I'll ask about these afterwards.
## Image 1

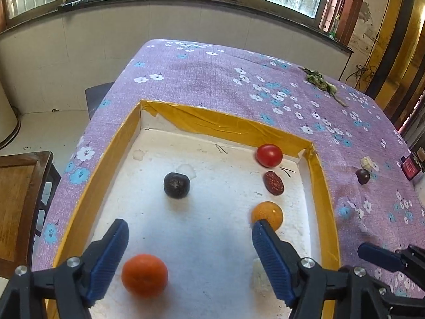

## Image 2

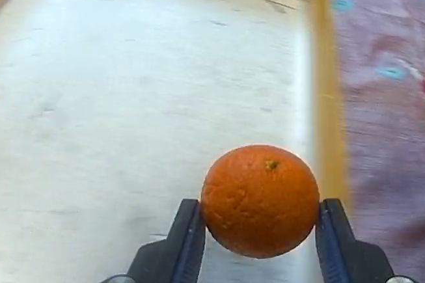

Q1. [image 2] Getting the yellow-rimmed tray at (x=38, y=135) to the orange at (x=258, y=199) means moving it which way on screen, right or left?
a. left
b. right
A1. b. right

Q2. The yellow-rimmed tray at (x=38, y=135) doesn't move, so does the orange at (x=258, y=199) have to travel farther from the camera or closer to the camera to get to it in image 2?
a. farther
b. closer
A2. a. farther

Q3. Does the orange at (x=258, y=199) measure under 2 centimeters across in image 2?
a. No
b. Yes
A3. a. No

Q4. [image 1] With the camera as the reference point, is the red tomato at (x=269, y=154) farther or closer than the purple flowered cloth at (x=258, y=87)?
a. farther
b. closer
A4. b. closer

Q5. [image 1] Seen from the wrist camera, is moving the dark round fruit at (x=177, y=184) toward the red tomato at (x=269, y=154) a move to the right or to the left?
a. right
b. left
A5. a. right

